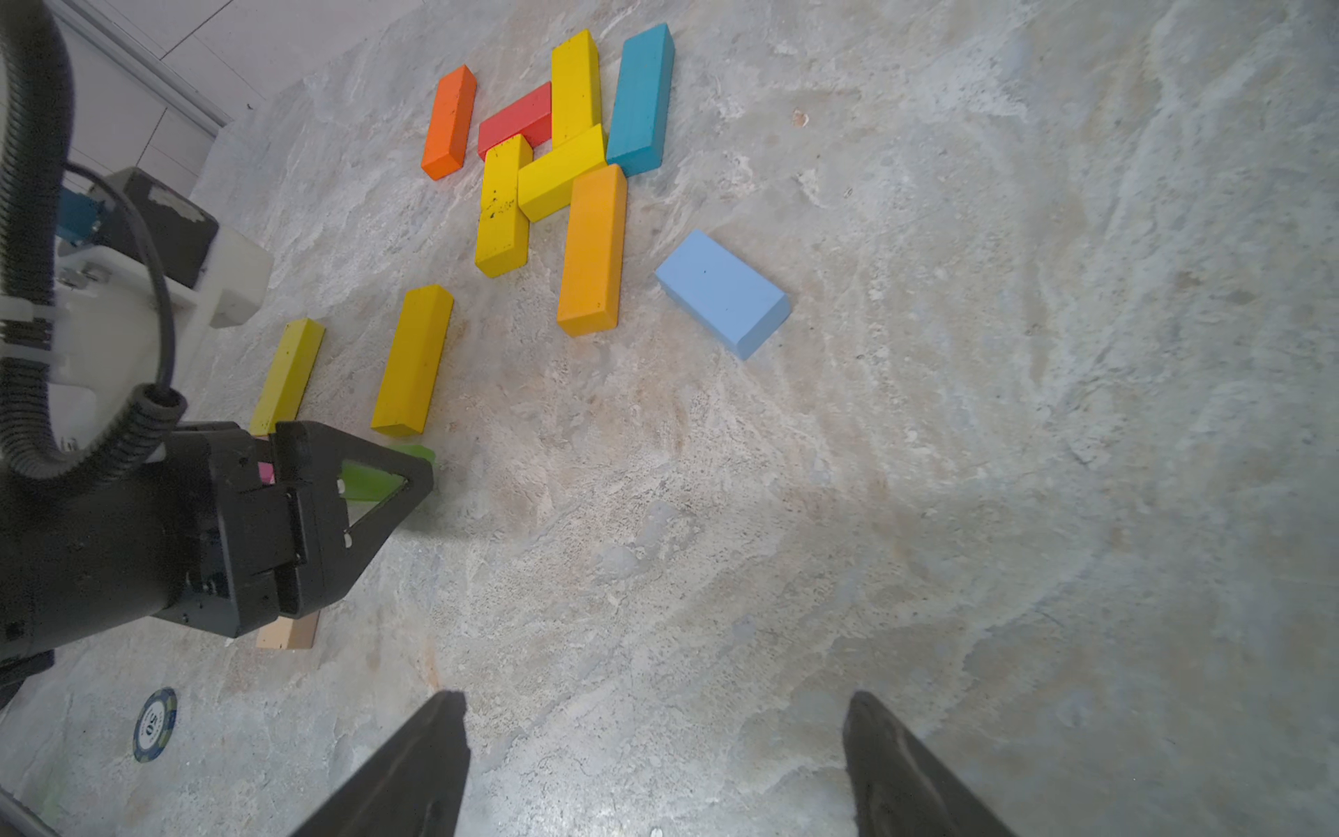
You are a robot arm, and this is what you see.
What's the light-blue block at x=736, y=303's width (cm)? Tell me briefly.
Answer: Around 3.0 centimeters, I'd say.
